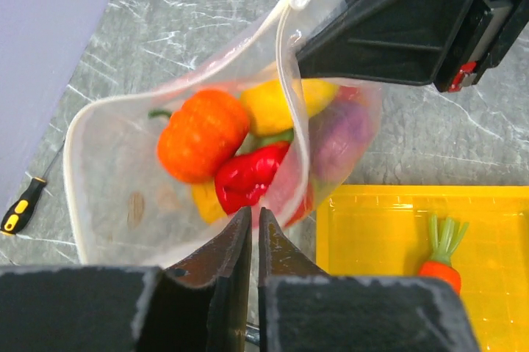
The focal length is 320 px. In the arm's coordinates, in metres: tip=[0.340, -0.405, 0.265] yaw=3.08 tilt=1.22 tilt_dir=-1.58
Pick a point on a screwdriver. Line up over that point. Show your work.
Screwdriver: pixel (18, 215)
Where the gripper would land: (297, 258)
Offset right in the picture ≈ -0.376 m
Offset up in the picture ≈ 0.054 m
Picture right, in the arm's axes = (cos(yaw), sin(yaw)) = (cos(3.08), sin(3.08)) = (-0.998, 0.062)
Picture up, in the arm's axes = (-sin(yaw), cos(yaw)) = (-0.062, -0.998)
Move = offset right × picture right + offset up × picture up = -0.376 × (-0.998, 0.062) + 0.054 × (-0.062, -0.998) = (0.372, -0.077) m
Goal = tip + move = (0.340, -0.405) + (0.372, -0.077) = (0.712, -0.482) m
Length of the move = √(0.372² + (-0.077)²) = 0.380 m
Lined up before the move (within 0.02 m)? 0.380 ≥ 0.02, so no
